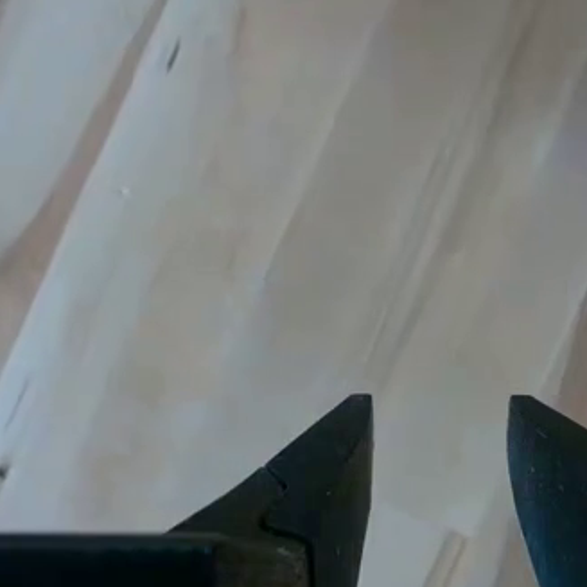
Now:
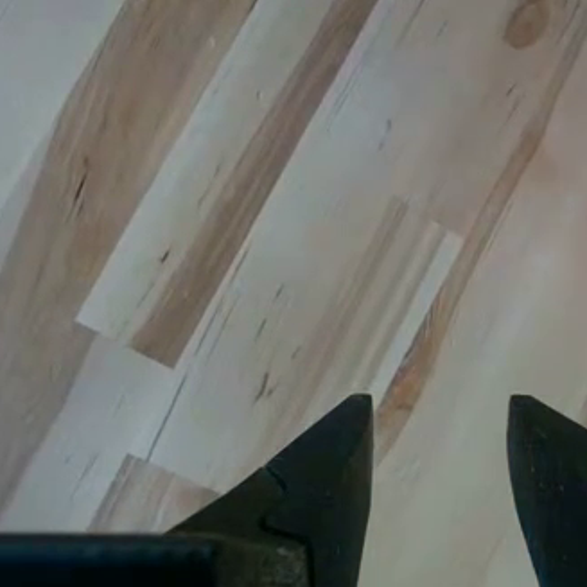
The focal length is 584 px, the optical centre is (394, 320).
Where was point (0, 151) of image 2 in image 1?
[541, 337]
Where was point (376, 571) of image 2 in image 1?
out of view
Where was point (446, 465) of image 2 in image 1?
out of view
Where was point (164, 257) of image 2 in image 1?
out of view
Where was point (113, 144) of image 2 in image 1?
out of view
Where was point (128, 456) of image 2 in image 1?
out of view
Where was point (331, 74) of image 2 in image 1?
out of view
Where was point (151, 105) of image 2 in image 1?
out of view
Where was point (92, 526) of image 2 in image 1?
out of view
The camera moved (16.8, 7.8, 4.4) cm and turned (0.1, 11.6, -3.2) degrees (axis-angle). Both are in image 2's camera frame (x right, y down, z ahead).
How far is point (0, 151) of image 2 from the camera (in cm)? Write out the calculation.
Match in image 1: (541, 337)
Lens distortion: small
Without the rotation = (541, 337) rotated by (-0.1, -11.6, 3.2) degrees = (419, 342)
Shift in x = 419 − 0 = 419 px
Pixels from centre = 419 − 394 = 25 px
Depth = (focal length × move right − pixels from centre × move ahead) / shift = (584 × 16.8 − 25 × 4.4) / 419 = (9811.2 − 110) / 419 = 9701.2 / 419 = 23.2 cm
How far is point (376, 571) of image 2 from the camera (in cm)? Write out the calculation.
Match in image 1: out of view, so can't triangulate
Depth ≈ 27.2 cm
